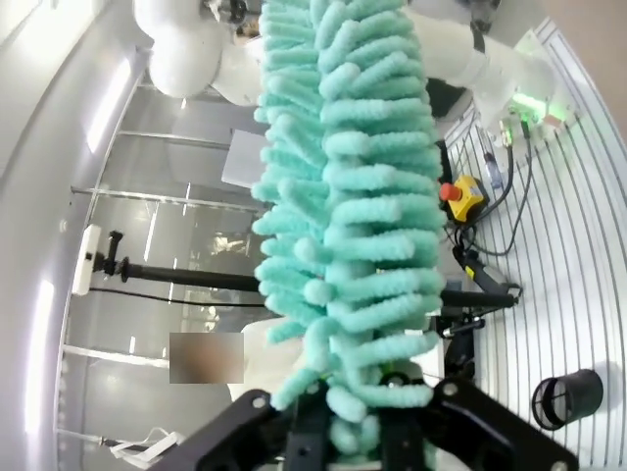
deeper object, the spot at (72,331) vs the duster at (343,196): the spot at (72,331)
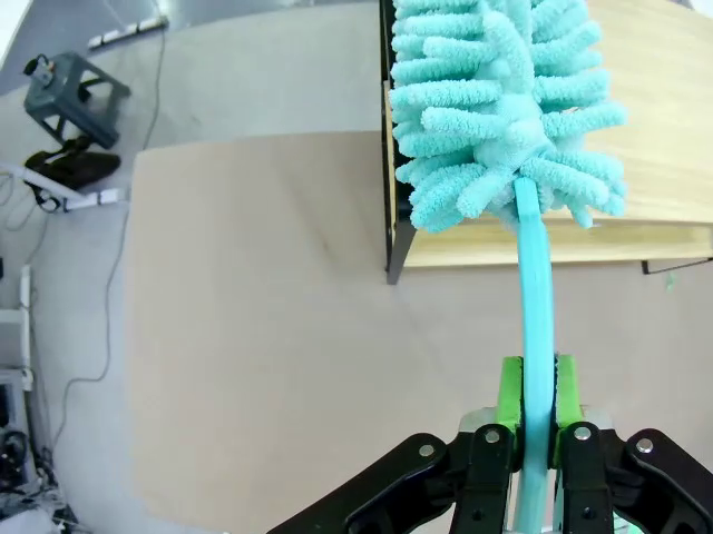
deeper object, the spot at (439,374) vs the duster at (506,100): the spot at (439,374)
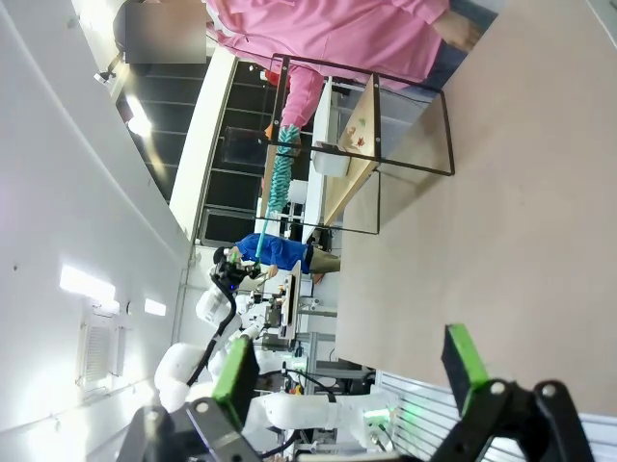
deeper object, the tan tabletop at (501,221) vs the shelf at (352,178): the shelf
